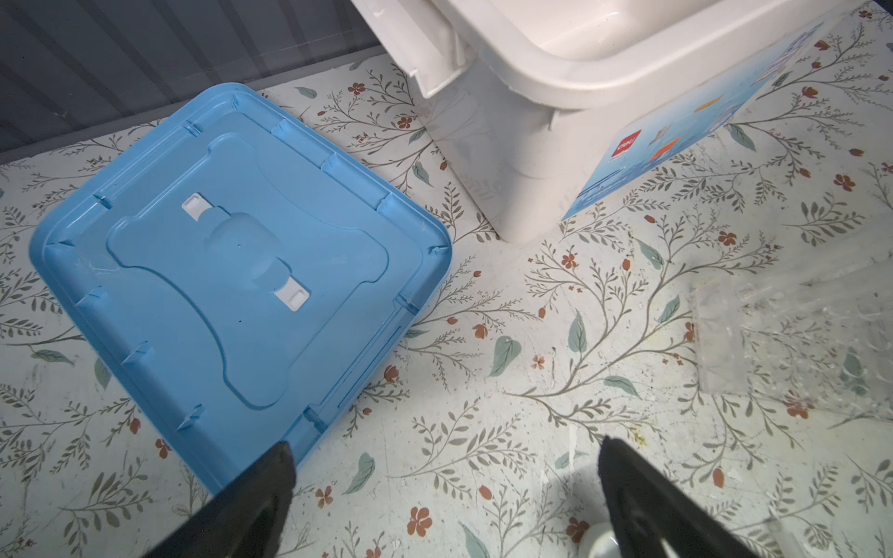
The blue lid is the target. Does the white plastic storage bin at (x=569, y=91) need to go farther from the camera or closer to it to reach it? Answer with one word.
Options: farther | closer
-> farther
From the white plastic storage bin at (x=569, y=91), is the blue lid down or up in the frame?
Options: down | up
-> down
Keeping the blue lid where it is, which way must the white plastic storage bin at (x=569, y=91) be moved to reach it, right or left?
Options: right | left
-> left
